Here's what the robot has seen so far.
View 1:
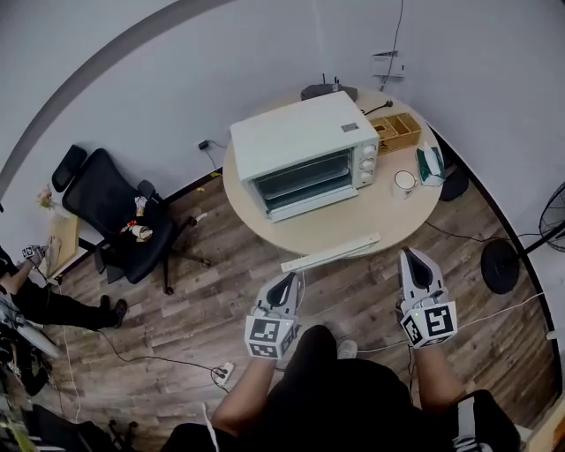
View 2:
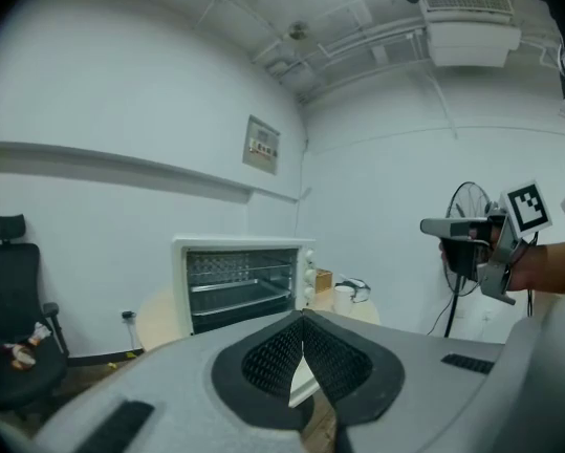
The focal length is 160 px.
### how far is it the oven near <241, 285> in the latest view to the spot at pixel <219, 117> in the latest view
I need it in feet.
About 4.7 feet

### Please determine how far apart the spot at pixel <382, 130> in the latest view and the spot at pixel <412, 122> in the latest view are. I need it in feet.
About 1.1 feet

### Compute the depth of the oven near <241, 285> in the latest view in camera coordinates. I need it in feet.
About 2.0 feet

